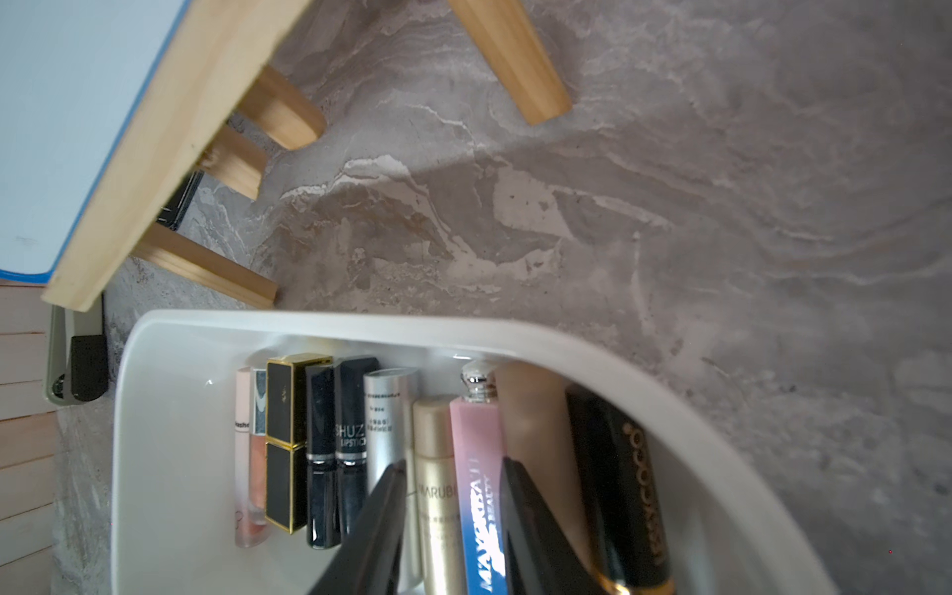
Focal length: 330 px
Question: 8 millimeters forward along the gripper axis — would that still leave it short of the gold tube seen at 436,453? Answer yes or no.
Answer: Yes

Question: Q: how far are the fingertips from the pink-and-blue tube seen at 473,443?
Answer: Around 15 millimeters

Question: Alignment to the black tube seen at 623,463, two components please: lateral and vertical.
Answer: 40 millimeters to the right, 10 millimeters up

